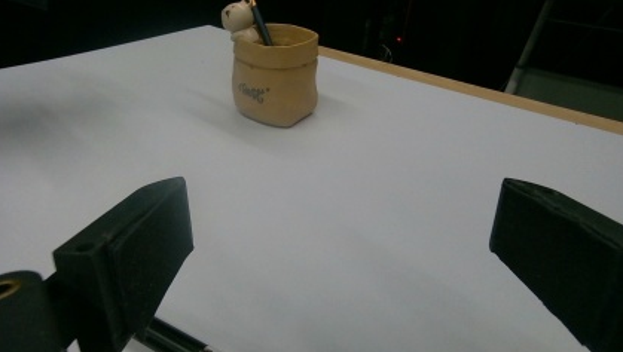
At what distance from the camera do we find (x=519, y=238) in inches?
3.24

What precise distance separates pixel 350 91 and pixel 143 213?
0.343m

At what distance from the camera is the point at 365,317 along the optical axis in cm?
16.3

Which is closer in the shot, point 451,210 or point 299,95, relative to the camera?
point 451,210

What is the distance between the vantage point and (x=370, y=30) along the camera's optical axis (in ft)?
5.473

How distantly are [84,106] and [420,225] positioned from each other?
0.352m

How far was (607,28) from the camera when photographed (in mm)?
1193

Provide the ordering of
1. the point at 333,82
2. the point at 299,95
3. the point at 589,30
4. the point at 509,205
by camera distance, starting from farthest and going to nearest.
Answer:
the point at 589,30
the point at 333,82
the point at 299,95
the point at 509,205

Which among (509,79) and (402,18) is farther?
(402,18)

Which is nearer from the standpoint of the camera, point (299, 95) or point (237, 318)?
point (237, 318)

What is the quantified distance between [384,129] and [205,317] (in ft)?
0.749

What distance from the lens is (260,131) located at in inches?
12.02

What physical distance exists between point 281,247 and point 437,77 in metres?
0.400

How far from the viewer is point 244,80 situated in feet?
0.971

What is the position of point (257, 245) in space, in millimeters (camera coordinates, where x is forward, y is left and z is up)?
(198, 33, -43)

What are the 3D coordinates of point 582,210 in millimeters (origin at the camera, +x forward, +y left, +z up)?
(71, -60, -8)

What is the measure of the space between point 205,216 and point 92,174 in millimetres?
108

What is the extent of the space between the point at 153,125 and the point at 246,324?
22.9 centimetres

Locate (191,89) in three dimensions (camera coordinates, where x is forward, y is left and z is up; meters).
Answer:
(0.378, 0.141, 0.101)

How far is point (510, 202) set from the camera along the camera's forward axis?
0.274 ft

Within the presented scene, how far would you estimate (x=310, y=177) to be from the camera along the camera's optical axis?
0.253m

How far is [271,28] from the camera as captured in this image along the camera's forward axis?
0.315m

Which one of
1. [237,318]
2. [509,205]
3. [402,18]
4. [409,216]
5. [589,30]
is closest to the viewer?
[509,205]
